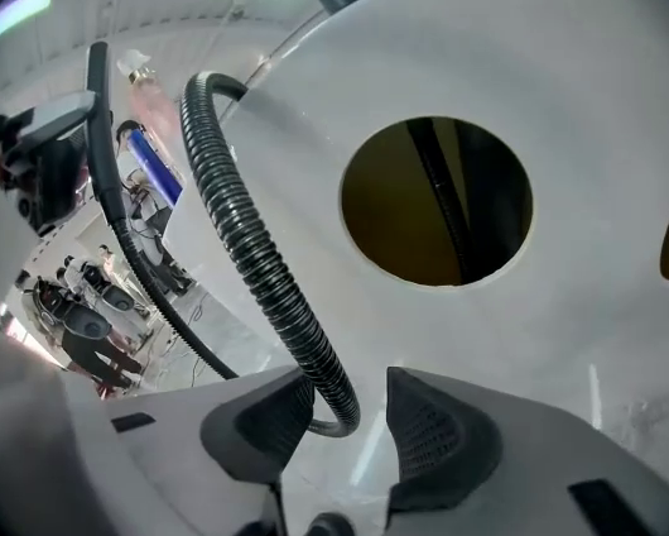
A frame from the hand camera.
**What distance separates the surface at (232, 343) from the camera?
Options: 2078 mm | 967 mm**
967 mm

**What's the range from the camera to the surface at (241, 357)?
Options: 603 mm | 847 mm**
847 mm

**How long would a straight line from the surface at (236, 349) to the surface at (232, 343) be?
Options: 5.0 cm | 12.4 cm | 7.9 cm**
7.9 cm

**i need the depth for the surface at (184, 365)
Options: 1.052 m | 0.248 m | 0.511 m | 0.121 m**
1.052 m

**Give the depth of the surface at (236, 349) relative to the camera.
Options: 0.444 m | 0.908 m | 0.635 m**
0.908 m

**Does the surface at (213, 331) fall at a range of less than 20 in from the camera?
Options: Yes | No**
No

